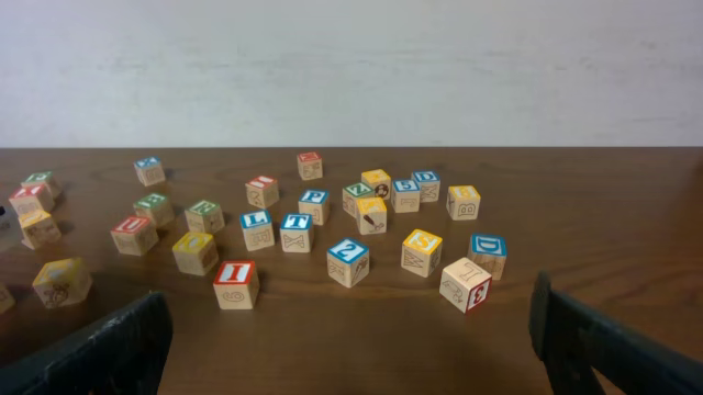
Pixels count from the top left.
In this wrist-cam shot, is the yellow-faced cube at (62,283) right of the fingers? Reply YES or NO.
NO

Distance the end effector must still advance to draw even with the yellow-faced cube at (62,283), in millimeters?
177 millimeters

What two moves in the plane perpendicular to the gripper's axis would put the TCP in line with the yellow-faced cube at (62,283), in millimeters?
253 millimeters left, 129 millimeters down

